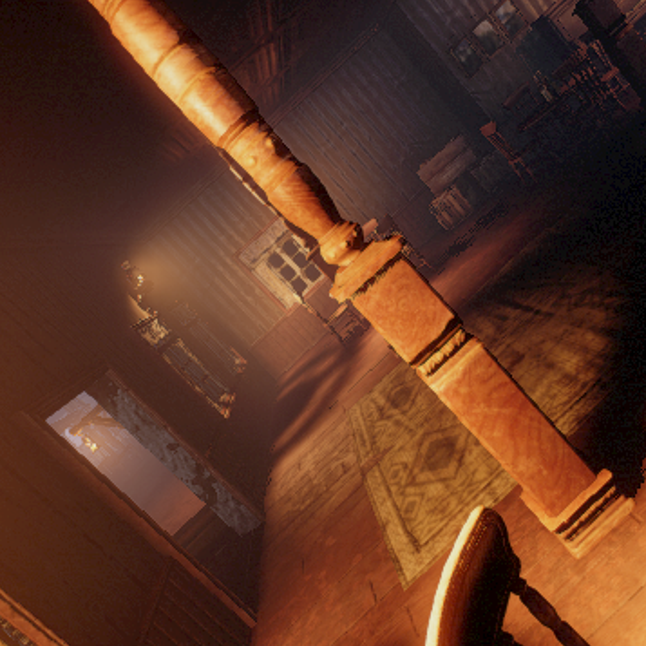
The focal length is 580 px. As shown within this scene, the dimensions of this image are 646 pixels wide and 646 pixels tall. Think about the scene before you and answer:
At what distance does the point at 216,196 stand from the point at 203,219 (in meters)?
0.53

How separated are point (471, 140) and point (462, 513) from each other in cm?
906

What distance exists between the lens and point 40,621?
9.81 ft

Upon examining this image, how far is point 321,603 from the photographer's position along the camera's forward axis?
4024mm

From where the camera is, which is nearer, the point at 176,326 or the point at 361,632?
the point at 361,632

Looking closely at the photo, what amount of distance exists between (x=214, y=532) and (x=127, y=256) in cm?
519

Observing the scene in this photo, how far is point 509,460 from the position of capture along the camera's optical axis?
256 centimetres

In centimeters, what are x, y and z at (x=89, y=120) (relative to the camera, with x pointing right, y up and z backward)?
(-211, 186, -541)

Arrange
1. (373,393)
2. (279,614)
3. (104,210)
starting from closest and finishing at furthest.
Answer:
(279,614)
(373,393)
(104,210)

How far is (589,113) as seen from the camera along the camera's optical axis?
24.9ft

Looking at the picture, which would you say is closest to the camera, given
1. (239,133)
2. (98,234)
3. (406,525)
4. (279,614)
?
(239,133)

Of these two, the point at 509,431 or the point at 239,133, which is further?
the point at 509,431

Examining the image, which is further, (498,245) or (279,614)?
(498,245)

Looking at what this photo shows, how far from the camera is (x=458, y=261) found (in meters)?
8.57

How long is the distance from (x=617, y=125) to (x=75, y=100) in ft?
22.9

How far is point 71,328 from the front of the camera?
20.0 ft

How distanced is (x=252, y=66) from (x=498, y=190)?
510 centimetres

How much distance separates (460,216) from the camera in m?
10.7

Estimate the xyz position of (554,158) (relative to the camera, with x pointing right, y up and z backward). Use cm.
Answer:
(356, 253, -853)

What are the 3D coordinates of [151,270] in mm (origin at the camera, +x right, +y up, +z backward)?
(-3064, 967, -10717)

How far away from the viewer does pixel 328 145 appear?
11.6 metres

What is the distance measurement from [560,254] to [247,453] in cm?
439

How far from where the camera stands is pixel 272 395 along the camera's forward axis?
10.8 m
